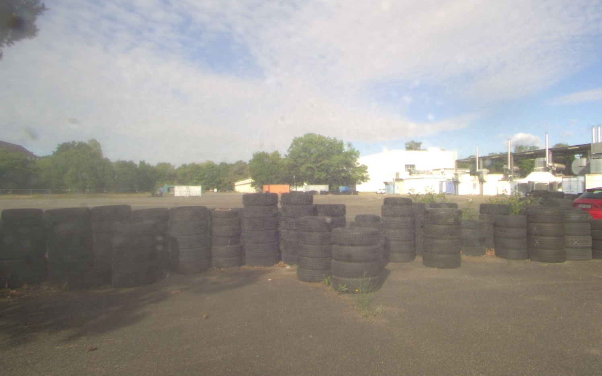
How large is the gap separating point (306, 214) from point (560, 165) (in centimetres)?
6241

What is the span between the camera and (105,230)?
658 centimetres

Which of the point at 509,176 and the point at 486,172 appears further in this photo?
the point at 486,172

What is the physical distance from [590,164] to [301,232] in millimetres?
54925

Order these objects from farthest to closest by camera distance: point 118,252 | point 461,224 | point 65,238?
1. point 461,224
2. point 65,238
3. point 118,252

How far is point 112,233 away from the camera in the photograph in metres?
6.66

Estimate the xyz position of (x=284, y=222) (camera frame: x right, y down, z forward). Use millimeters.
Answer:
(-290, 624, 7387)

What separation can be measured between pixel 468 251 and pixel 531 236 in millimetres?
1303

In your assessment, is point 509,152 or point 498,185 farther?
point 498,185

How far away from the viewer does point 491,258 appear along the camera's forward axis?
8232mm

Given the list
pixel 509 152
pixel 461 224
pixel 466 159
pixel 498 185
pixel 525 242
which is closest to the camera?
pixel 461 224

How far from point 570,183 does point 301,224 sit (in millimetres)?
56501

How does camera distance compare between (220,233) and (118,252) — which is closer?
(118,252)

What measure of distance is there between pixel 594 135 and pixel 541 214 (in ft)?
178

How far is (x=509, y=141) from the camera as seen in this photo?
64.5 metres

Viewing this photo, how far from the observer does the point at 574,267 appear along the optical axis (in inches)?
285

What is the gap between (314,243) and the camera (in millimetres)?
5960

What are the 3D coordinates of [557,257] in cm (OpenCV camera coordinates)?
(506, 131, 761)

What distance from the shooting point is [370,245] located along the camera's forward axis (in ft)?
17.4

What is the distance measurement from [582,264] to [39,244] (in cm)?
978

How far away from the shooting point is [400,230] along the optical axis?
7.44 m

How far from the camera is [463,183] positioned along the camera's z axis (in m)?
77.8

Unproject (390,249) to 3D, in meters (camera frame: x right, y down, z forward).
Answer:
(1.72, 1.12, 7.50)
